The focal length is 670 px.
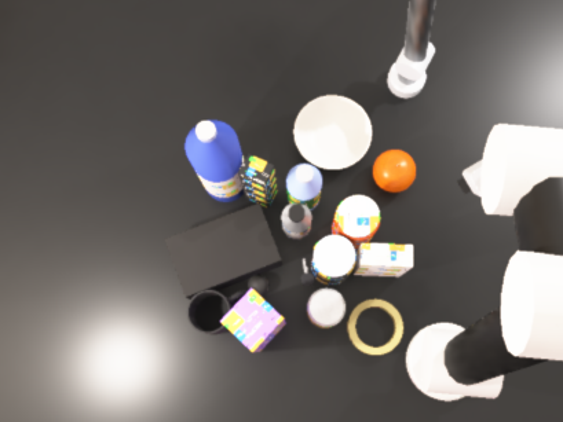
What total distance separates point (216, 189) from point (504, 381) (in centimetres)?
64.3

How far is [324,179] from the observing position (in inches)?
52.17

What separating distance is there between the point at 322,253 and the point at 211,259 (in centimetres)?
20.8

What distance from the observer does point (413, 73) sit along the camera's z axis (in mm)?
1242

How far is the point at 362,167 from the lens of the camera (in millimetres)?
1329

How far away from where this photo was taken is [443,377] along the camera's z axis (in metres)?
1.062

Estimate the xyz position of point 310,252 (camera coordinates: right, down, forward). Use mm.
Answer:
(57, 80, 1296)

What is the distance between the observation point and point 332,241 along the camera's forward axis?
1.156 meters

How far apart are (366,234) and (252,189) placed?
0.727ft

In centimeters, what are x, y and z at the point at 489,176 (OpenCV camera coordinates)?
(24.5, -4.0, 77.7)

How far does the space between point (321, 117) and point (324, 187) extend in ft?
0.470

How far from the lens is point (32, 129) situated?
1.360 metres

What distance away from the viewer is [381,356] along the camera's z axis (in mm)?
1253

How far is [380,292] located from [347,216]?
0.669 feet

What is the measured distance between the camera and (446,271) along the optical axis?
4.207 feet

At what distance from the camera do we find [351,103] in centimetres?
130.9

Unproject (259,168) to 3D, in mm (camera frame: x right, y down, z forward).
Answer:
(-37, -72, 1134)
